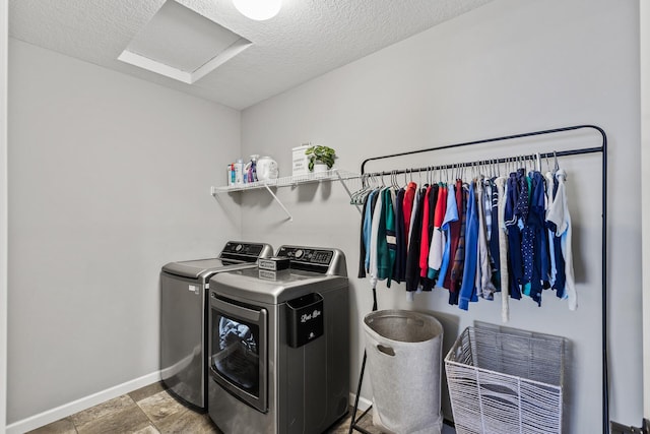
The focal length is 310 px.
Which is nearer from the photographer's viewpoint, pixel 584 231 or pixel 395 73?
pixel 584 231

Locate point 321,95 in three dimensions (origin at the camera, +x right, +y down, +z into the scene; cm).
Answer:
(-3, -96, 247)

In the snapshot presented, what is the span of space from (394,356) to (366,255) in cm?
53

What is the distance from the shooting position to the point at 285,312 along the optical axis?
5.46ft

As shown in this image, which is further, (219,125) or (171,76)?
(219,125)

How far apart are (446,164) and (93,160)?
2395 millimetres

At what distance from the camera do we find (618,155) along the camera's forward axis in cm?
132

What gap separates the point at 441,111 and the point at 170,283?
224cm

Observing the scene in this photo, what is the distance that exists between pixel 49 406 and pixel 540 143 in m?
3.28

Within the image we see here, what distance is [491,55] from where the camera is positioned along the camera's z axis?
65.4 inches

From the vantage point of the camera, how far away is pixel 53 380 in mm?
2062

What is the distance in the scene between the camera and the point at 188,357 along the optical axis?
2.20m

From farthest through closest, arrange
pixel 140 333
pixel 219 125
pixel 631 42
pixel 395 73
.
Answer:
pixel 219 125, pixel 140 333, pixel 395 73, pixel 631 42

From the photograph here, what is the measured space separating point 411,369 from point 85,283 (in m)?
2.22

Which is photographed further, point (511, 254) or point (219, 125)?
point (219, 125)

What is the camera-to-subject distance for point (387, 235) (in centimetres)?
169

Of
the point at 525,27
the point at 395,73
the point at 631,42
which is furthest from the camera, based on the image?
the point at 395,73

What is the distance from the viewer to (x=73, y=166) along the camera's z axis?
216cm

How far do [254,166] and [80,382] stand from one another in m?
2.00

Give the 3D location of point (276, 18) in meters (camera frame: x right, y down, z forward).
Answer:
(-0.27, -1.13, 1.79)

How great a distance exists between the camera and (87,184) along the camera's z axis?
7.27 ft

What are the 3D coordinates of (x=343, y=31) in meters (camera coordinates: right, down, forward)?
(0.11, -1.13, 1.91)

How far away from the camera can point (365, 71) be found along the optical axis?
2199mm
